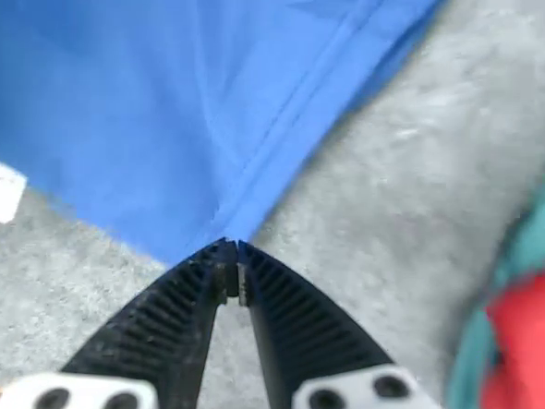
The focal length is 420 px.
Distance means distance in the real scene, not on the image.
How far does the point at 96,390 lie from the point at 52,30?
0.122 m

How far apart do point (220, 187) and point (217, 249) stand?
4.2cm

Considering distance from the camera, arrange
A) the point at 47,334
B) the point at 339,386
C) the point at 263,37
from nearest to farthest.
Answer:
the point at 339,386, the point at 263,37, the point at 47,334

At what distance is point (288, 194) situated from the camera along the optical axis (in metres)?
0.167

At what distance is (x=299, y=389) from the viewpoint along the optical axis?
8.0 cm

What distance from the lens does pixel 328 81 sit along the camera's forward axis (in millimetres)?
148

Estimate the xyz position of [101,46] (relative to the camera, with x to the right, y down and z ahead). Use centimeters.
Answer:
(-5.9, -5.4, 14.3)

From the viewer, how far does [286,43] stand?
143 mm

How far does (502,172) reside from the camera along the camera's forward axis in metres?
0.164

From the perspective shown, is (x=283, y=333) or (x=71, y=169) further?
(x=71, y=169)

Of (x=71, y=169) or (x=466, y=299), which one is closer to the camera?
(x=71, y=169)

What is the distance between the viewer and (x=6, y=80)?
148 millimetres

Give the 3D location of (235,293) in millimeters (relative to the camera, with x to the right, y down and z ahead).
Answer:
(-12, 27, 130)

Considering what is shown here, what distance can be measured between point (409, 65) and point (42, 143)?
0.138m

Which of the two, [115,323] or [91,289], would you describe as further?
[91,289]

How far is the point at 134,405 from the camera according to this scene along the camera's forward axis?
7.3 centimetres

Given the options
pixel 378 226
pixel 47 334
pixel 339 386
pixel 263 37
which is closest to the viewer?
pixel 339 386

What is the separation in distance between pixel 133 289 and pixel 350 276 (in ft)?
0.316

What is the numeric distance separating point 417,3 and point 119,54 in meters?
0.102

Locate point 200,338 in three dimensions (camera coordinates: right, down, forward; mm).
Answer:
(-17, 32, 100)

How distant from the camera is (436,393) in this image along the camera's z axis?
8.52 inches

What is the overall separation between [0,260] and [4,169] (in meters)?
0.044

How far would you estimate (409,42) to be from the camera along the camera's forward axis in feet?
0.470
